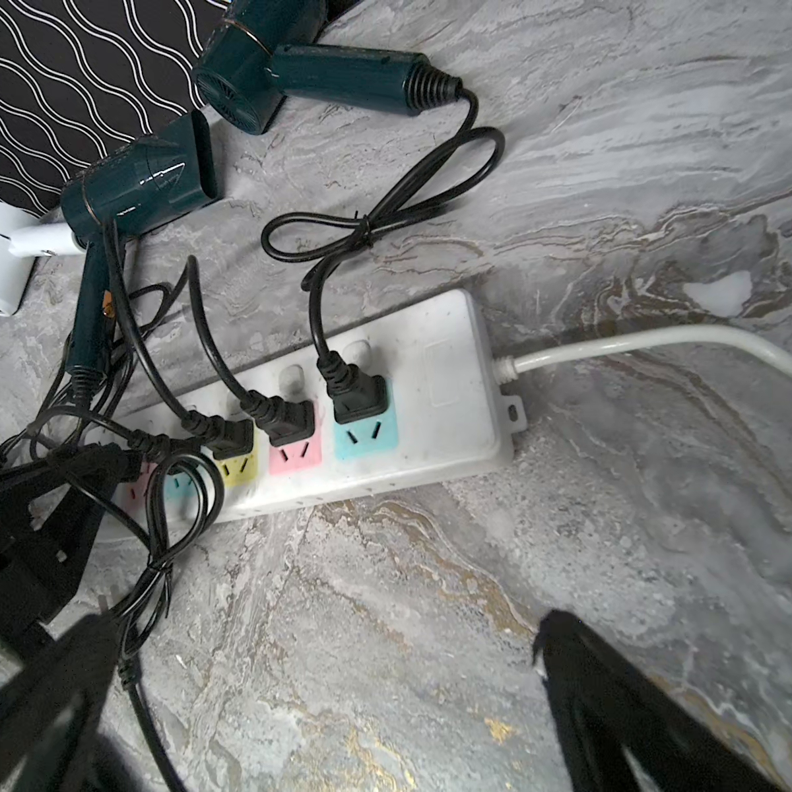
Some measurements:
> Rotate this image 180 degrees: would the dark green blow dryer @ 264,61 then appear lower than the white power strip @ 440,435?
Yes
> If your eyes travel down the frame, which of the white power strip @ 440,435 or the dark green blow dryer @ 264,61 is the final one they meet?
The white power strip
> In image pixel coordinates, with x growing rightward, does the dark green blow dryer @ 264,61 have a larger x value than the white power strip @ 440,435?
No
> To swap the white power strip @ 440,435 and the dark green blow dryer @ 264,61, which way should someone at the camera slide the dark green blow dryer @ 264,61, left or right?
Right
